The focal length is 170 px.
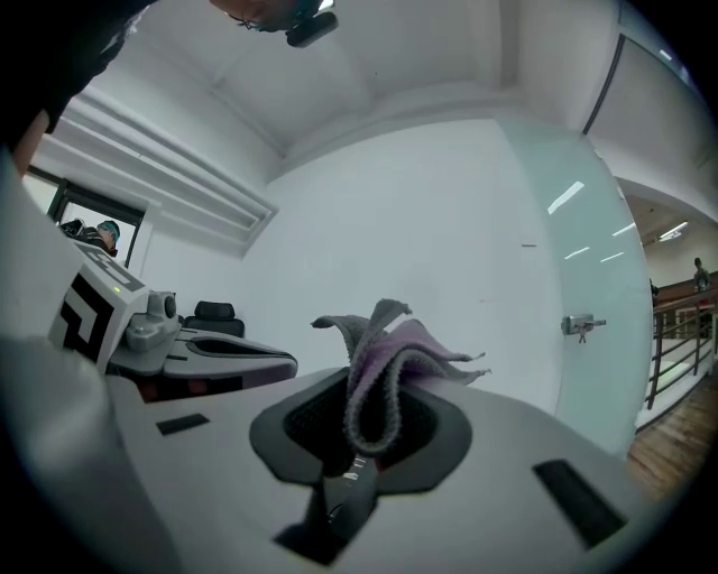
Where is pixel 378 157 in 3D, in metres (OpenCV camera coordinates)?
(0.122, -0.966, 1.113)

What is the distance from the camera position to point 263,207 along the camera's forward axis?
1404mm

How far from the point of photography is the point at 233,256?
59.70 inches

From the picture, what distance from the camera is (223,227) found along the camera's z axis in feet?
4.519

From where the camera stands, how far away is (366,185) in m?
1.103

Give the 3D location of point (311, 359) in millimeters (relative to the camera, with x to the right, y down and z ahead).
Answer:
(-335, 490, 1036)

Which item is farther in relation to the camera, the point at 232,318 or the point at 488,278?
the point at 232,318

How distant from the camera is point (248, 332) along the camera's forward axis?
136.9cm

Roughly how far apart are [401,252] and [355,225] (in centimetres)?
36.9

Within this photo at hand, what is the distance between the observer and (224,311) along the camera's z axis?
129.5 centimetres

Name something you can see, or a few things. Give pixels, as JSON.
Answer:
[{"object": "crumpled purple-grey cloth", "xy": [386, 360]}]

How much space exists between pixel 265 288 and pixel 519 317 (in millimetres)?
1745

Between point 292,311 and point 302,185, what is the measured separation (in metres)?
1.149

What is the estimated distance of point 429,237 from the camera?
34.38 inches

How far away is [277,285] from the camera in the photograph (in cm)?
129.2

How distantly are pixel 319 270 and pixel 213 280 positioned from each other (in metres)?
1.129

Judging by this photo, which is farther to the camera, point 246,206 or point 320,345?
point 246,206

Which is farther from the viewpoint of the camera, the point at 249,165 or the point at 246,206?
the point at 249,165
